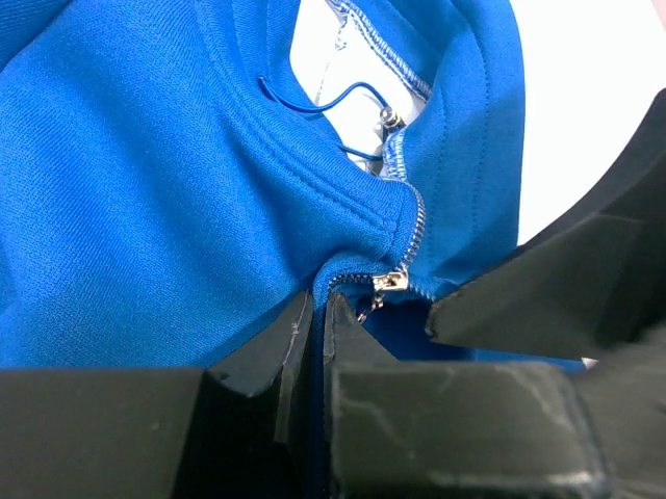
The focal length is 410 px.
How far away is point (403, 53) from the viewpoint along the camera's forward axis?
0.224 m

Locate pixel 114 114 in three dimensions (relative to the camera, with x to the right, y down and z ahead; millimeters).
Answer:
(-71, -46, 136)

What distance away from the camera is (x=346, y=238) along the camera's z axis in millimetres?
143

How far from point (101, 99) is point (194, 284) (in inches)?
2.71

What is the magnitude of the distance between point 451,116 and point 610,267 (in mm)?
99

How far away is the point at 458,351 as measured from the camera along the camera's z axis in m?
0.162

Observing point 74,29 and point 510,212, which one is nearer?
point 74,29

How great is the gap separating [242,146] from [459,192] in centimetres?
10.6

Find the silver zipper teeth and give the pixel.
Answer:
[418, 226]

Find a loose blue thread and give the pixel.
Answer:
[325, 107]

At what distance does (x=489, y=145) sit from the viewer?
0.194 metres

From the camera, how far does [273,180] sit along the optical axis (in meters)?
0.141

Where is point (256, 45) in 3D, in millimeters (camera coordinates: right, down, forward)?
(-30, -85, 167)

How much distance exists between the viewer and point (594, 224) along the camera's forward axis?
0.130m

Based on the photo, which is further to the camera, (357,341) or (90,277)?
(90,277)

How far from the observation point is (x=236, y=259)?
0.140 m

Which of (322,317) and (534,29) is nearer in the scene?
(322,317)

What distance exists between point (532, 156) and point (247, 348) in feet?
0.847

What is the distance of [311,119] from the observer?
0.639ft
